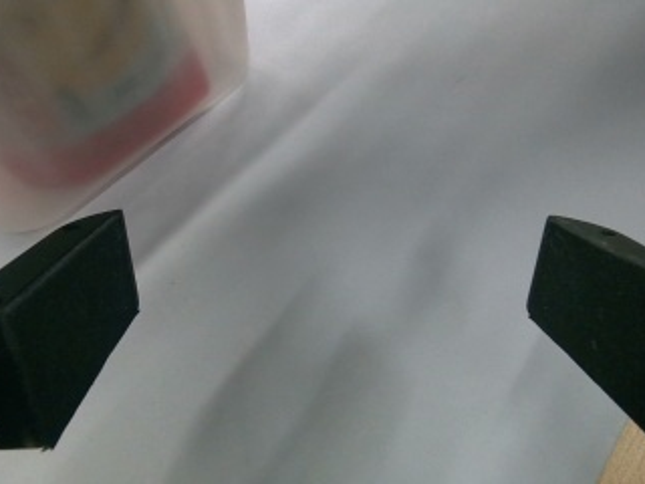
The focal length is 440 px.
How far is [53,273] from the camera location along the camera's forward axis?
6.7 cm

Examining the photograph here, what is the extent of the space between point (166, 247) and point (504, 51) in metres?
0.17

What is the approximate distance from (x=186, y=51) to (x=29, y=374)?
13.5 cm

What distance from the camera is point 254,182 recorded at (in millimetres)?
172

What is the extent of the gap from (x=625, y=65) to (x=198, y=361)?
0.21 m

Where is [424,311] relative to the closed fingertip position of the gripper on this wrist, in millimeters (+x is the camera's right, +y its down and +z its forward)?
(28, 20, 30)

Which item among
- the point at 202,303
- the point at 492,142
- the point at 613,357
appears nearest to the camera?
the point at 613,357

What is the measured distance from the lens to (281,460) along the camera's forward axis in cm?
12.3

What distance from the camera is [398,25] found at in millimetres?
216

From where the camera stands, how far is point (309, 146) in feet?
0.59

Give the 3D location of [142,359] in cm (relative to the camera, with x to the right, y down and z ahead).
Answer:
(-5.9, 3.8, 13.9)

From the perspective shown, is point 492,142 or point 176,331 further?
point 492,142

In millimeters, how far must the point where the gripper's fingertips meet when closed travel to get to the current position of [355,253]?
43

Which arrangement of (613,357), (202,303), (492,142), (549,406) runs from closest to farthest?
(613,357)
(549,406)
(202,303)
(492,142)

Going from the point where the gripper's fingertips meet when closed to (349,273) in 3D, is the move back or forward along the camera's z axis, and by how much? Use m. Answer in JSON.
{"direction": "forward", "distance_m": 0.038}

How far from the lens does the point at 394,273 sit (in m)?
0.15

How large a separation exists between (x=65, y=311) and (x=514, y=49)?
211 millimetres

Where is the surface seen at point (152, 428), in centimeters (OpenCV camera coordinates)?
(-5.1, 5.6, 12.9)

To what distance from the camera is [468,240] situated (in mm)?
154

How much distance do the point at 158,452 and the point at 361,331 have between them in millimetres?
70

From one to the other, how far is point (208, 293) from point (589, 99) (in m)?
0.17

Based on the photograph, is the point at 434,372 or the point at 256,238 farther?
the point at 256,238

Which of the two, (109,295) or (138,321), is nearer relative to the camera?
(109,295)

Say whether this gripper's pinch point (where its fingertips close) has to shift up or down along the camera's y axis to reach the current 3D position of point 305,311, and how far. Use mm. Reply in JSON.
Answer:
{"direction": "down", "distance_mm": 21}

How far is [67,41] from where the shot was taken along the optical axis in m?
0.12

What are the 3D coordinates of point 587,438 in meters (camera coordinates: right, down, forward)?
(0.072, 0.054, 0.122)

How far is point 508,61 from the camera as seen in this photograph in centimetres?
19.9
